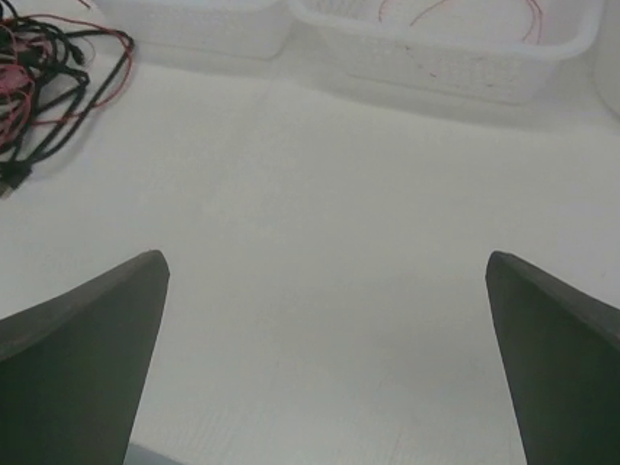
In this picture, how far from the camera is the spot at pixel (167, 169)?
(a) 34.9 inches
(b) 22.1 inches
b
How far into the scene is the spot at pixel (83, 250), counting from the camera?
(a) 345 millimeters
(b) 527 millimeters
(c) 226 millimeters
b
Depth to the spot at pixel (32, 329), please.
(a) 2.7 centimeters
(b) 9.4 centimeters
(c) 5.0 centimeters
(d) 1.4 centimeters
b
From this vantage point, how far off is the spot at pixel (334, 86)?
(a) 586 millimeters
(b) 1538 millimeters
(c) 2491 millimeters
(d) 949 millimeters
a
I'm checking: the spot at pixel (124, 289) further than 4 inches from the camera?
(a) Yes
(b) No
a
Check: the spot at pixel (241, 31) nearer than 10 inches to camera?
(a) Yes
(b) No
b
